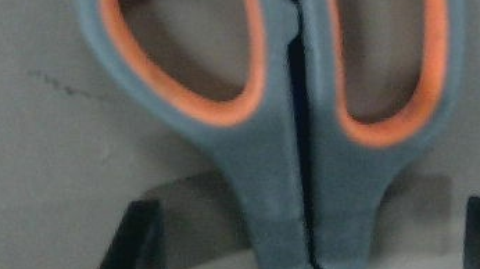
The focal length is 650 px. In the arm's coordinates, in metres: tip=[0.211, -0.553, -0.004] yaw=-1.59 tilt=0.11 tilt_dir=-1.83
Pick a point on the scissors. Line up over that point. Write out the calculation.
Scissors: pixel (311, 246)
Spot straight below the gripper: (316, 222)
Offset right in the picture ≈ -0.002 m
Offset up in the picture ≈ -0.001 m
Picture right, in the arm's axes = (cos(yaw), sin(yaw)) = (cos(-1.59), sin(-1.59)) = (-0.019, -1.000)
Picture up, in the arm's axes = (-sin(yaw), cos(yaw)) = (1.000, -0.019)
Move = offset right × picture right + offset up × picture up = -0.002 × (-0.019, -1.000) + (-0.001) × (1.000, -0.019) = (-0.001, 0.002) m
New position = tip + move = (0.211, -0.553) + (-0.001, 0.002) = (0.210, -0.551) m
Distance to move = √((-0.001)² + 0.002²) = 0.002 m
Already lined up (within 0.02 m)? 0.002 < 0.02, so yes
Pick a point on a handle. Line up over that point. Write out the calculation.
Handle: pixel (358, 155)
Spot straight below the gripper: (316, 222)
Offset right in the picture ≈ 0.008 m
Offset up in the picture ≈ 0.022 m
Picture right, in the arm's axes = (cos(yaw), sin(yaw)) = (cos(-1.59), sin(-1.59)) = (-0.019, -1.000)
Picture up, in the arm's axes = (-sin(yaw), cos(yaw)) = (1.000, -0.019)
Move = offset right × picture right + offset up × picture up = 0.008 × (-0.019, -1.000) + 0.022 × (1.000, -0.019) = (0.022, -0.008) m
New position = tip + move = (0.211, -0.553) + (0.022, -0.008) = (0.233, -0.561) m
Distance to move = √(0.022² + (-0.008)²) = 0.023 m
Already lined up (within 0.02 m)? 0.023 ≥ 0.02, so no
